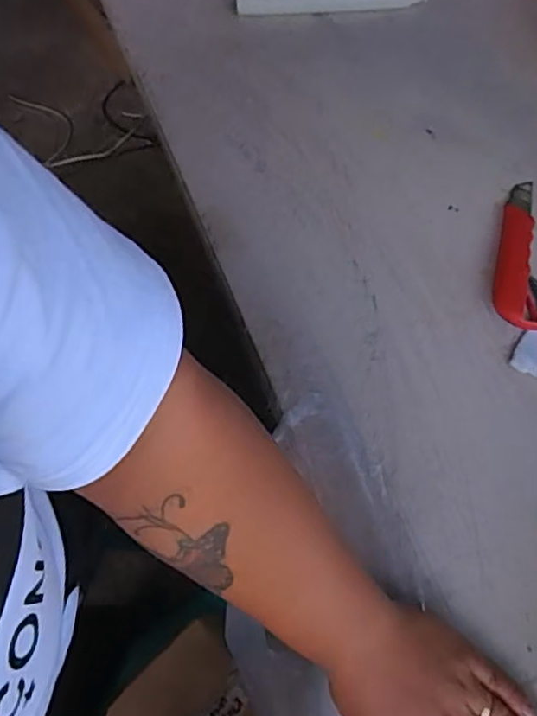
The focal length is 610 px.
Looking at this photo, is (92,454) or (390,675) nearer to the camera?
(92,454)

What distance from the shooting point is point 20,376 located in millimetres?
187

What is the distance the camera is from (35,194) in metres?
0.200

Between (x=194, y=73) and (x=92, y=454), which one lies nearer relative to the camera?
(x=92, y=454)

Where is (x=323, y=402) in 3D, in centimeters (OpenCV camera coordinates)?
(4.4, 3.5, 48.0)

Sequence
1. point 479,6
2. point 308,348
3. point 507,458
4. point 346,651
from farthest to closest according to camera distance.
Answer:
point 479,6, point 308,348, point 507,458, point 346,651

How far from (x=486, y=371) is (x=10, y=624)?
38.9cm

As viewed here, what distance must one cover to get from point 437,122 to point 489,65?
101mm

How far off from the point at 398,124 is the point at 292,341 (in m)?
0.253

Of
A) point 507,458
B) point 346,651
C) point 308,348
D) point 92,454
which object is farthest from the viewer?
point 308,348

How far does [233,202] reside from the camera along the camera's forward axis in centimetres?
57.1

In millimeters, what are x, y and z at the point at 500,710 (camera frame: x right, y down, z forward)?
(142, 215, 371)

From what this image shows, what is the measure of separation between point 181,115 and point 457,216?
0.958 ft

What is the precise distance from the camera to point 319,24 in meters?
0.668

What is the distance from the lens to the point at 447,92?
606mm

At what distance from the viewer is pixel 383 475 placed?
451 millimetres

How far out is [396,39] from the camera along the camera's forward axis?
0.638 meters

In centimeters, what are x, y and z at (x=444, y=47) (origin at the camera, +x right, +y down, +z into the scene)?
(18.8, -33.1, 63.6)

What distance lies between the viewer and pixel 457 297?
50.6 centimetres

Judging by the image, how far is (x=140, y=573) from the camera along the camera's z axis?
1042 millimetres

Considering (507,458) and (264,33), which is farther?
(264,33)

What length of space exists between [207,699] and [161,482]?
1.554 ft

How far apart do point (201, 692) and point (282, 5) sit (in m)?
0.741
